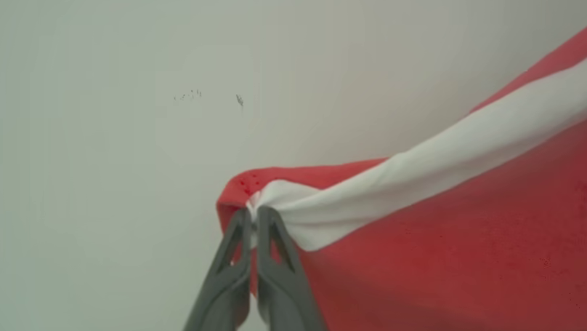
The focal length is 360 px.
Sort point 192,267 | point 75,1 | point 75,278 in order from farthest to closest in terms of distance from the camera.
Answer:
point 192,267, point 75,278, point 75,1

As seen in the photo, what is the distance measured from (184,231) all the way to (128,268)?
6.0cm

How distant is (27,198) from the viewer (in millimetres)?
240

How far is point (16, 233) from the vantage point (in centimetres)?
24.0

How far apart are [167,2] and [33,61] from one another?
10.2 cm

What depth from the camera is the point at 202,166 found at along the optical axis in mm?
293

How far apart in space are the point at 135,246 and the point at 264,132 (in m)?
0.154

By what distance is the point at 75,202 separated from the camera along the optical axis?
0.837 feet

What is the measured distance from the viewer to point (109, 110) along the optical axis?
9.99 inches

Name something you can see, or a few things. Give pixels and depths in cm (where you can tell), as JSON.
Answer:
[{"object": "garment", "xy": [510, 238]}, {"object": "wall", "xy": [2, 114], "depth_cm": 22.4}]

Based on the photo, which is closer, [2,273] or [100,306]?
[2,273]

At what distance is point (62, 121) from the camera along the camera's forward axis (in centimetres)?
24.2

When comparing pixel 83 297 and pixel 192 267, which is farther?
pixel 192 267

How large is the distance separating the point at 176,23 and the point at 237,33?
0.048 m

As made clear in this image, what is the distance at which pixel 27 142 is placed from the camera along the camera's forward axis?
0.234 metres

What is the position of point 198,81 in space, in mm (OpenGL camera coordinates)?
(-74, 66, -278)

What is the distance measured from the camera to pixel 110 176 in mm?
263

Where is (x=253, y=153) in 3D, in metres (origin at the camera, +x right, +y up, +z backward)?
(-0.036, 0.011, -0.315)
